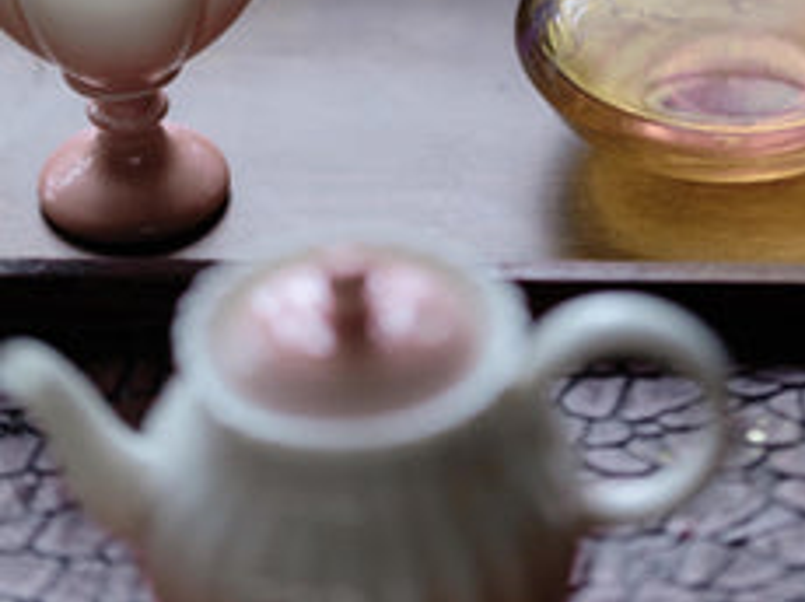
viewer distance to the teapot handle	60.5 centimeters
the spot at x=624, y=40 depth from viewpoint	81.5 centimeters
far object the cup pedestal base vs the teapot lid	the cup pedestal base
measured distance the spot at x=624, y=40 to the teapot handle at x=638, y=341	21.5 centimeters
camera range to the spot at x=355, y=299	59.6 centimeters
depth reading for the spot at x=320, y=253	61.5 centimeters
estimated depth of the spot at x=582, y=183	81.2 centimeters
